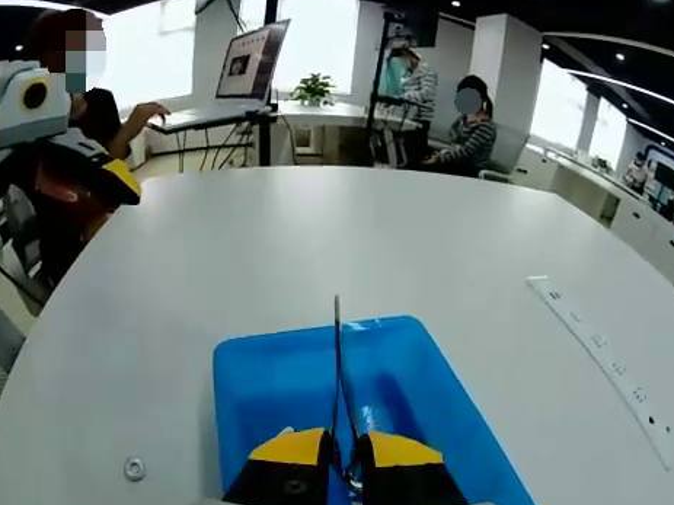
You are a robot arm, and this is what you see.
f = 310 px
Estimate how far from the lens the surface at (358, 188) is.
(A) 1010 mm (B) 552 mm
B
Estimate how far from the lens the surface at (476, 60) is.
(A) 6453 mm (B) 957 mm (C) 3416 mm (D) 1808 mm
C
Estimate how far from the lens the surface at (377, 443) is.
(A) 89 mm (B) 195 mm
A
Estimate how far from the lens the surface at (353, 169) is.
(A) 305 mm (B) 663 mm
B
